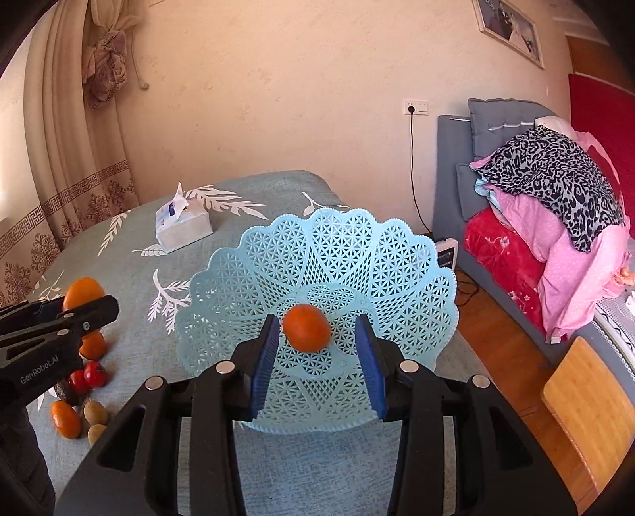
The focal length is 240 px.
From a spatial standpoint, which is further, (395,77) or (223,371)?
(395,77)

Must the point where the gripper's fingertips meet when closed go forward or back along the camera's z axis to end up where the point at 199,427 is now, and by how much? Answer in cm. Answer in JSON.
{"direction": "back", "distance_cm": 8.0}

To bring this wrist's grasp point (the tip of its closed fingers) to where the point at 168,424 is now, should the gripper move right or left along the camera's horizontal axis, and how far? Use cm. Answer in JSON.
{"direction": "left", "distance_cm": 4.7}

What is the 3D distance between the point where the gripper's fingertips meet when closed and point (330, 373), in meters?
0.07

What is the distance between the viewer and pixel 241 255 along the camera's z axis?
0.25 meters

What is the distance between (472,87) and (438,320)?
1743 millimetres

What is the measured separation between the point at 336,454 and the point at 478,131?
5.001 ft

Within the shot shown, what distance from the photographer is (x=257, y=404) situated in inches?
2.79

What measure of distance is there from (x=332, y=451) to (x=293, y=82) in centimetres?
124.6

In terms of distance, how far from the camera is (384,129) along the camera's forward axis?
3.707 feet

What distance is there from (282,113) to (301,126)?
0.374 feet

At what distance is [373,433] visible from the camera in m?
0.13

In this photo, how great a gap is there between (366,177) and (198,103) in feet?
3.09

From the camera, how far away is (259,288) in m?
0.24

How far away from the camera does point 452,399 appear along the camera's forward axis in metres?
0.06

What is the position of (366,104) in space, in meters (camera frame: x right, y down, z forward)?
(0.263, -0.792, 1.040)

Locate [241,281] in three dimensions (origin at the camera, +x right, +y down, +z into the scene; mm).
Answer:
(-74, 21, 241)

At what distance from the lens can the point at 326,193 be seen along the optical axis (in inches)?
18.36

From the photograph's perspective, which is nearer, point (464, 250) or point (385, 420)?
point (385, 420)

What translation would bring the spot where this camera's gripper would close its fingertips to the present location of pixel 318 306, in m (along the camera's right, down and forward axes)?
(0.003, 0.006, 0.096)

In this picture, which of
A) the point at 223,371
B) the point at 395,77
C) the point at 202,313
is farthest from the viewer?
the point at 395,77

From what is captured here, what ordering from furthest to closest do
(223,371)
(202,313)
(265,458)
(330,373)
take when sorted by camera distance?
(202,313), (330,373), (265,458), (223,371)

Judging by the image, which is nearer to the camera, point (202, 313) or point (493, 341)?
point (202, 313)

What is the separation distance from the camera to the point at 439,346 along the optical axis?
0.395ft

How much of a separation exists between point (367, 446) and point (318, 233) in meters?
0.21

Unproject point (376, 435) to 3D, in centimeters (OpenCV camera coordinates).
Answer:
(4.1, 11.5, 12.7)

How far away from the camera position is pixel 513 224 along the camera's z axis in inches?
34.41
